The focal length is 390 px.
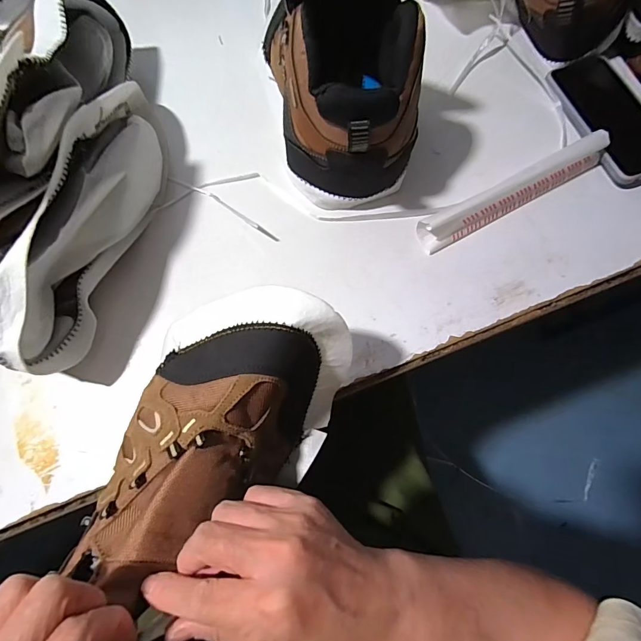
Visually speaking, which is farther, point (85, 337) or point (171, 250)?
point (171, 250)

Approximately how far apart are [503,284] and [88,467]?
41.9cm

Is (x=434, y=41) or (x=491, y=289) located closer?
(x=491, y=289)

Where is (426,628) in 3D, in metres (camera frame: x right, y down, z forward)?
(0.057, 0.165, 0.209)

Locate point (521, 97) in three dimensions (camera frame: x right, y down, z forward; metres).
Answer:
(0.230, -0.254, 0.445)

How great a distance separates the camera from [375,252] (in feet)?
1.285

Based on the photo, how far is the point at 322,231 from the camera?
398 millimetres

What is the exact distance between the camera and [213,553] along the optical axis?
19.4cm

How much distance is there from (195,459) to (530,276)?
35.0 centimetres

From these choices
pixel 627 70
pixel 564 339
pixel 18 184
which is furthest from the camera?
pixel 564 339

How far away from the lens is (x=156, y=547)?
8.77 inches

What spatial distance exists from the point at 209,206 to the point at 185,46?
22.0 cm

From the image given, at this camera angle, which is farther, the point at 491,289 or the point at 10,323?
the point at 491,289

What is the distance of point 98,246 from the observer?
13.81 inches

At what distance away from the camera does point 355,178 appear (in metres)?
0.351

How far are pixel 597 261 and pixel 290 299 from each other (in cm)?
33.3

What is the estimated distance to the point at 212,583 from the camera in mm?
194

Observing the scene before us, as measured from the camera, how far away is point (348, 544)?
22.0cm

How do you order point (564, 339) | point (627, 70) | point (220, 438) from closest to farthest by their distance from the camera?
point (220, 438) < point (627, 70) < point (564, 339)

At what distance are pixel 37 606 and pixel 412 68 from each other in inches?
15.25

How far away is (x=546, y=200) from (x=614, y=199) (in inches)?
3.08

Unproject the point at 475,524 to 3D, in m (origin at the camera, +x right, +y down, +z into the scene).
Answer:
(0.410, 0.539, 1.032)

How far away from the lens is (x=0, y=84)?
263mm
